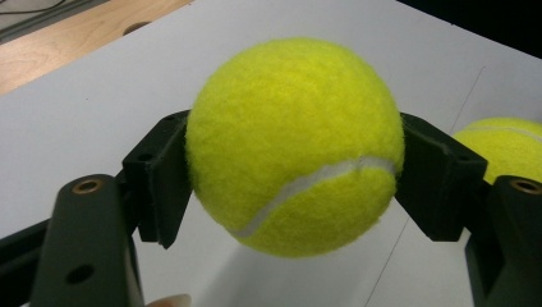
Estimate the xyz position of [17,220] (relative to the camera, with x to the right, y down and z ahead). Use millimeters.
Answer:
(-154, 40, 167)

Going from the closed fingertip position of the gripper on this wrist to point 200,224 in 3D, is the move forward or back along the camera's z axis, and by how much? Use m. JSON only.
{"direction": "forward", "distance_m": 0.067}

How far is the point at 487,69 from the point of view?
0.968ft

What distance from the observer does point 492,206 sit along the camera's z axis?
0.069 meters

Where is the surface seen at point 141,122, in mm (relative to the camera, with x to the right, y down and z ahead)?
(-101, -25, 216)

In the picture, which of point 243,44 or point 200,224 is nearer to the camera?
point 200,224

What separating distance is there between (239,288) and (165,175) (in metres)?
0.105

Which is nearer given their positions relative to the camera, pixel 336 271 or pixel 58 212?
pixel 58 212

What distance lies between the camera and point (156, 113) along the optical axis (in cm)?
22.2

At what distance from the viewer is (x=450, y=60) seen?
0.980 feet

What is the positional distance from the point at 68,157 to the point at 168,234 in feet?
0.524

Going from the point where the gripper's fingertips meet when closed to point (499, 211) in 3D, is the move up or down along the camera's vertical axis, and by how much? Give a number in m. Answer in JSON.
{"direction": "down", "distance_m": 0.018}

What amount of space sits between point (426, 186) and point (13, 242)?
0.111 metres

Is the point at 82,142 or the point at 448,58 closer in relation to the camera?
the point at 82,142

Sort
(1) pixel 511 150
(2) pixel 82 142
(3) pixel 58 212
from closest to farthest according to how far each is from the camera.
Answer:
(3) pixel 58 212, (1) pixel 511 150, (2) pixel 82 142

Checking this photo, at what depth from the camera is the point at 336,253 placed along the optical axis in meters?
0.172

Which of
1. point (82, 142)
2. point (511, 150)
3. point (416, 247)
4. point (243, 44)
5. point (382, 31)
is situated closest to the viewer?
point (511, 150)

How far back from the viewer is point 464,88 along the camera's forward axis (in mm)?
274

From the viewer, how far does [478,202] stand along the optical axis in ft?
0.245

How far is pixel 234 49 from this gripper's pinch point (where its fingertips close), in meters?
0.200

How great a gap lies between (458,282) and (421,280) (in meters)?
0.024

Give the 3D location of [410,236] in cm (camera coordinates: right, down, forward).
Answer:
(9.3, 5.4, 18.3)

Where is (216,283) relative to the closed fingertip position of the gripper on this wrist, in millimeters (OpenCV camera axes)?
(-35, 78, 49)

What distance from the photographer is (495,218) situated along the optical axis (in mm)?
67

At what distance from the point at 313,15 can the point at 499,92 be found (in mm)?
211

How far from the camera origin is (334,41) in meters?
0.299

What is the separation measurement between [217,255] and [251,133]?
0.118 metres
